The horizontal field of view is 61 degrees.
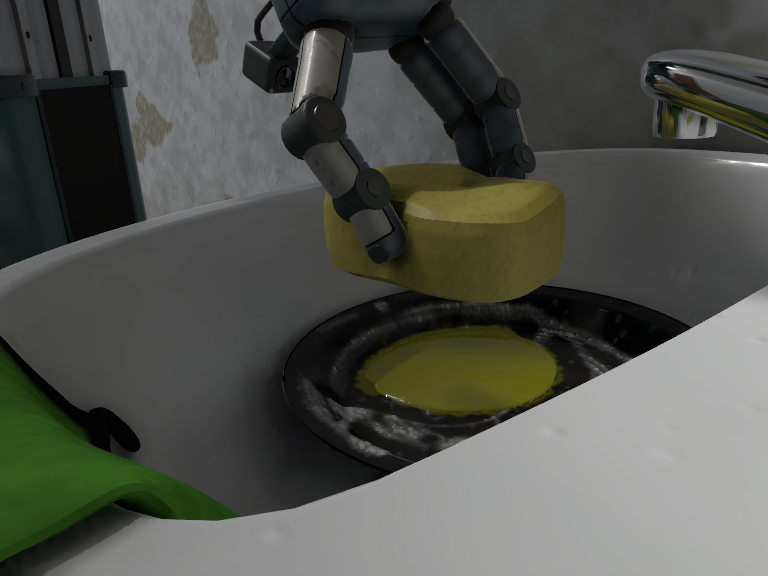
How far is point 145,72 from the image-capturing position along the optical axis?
4.329 ft

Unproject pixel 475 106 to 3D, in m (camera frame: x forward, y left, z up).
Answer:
(0.278, -0.039, 0.078)

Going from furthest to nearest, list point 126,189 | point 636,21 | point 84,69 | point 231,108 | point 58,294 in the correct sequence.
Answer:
point 231,108 > point 126,189 > point 84,69 > point 636,21 > point 58,294

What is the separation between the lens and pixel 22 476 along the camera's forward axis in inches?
4.70

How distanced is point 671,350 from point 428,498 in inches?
3.49

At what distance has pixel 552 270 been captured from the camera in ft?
0.762

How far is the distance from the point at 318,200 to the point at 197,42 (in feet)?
2.719

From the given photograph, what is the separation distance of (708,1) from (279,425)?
1.419 feet

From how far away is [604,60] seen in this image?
0.553 metres

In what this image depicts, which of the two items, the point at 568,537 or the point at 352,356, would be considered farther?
the point at 352,356

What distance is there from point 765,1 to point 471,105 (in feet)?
1.000

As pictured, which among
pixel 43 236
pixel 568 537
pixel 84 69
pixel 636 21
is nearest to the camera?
pixel 568 537

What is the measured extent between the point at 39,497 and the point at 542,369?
0.298 meters

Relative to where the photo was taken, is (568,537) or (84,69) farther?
(84,69)

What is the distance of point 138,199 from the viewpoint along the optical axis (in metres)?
0.641

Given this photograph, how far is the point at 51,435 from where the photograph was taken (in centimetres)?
13.7

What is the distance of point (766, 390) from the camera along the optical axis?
149 millimetres

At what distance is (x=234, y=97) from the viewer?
3.486 ft

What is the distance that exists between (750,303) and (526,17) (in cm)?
47.7

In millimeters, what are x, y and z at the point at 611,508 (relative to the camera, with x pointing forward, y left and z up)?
(114, -40, -39)

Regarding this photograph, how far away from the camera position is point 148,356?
0.317m

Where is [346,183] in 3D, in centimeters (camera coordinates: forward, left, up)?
(22.1, 1.3, 3.6)

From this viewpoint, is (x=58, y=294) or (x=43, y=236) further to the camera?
(x=43, y=236)
